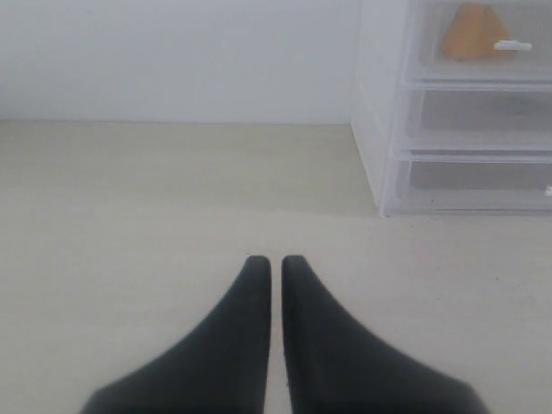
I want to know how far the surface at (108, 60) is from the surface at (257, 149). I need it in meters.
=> 0.26 m
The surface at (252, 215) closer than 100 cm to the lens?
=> yes
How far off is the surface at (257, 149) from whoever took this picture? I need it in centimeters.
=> 62 cm
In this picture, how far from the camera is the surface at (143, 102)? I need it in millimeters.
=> 676 mm
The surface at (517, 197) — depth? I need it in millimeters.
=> 467 mm
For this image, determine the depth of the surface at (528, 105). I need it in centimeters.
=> 41 cm
